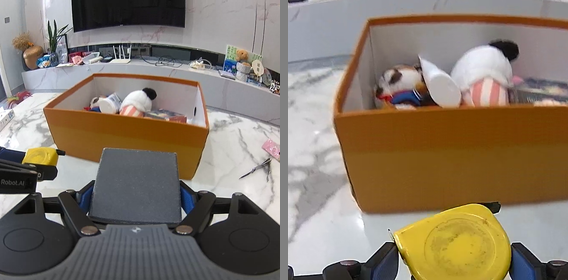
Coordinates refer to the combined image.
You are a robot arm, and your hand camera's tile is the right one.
3D distance between the white tube @ (x=438, y=82) and the black ear @ (x=506, y=49) (millimeters) = 111
the white tube @ (x=438, y=82) distance from lens (millimeters) = 316
farther item, the open orange cardboard box @ (x=495, y=155) vs the printed carton @ (x=549, y=92) = printed carton
camera depth of the black ear @ (x=506, y=49) (millimeters) = 365
depth of the yellow tape measure @ (x=460, y=255) (millimeters) = 131
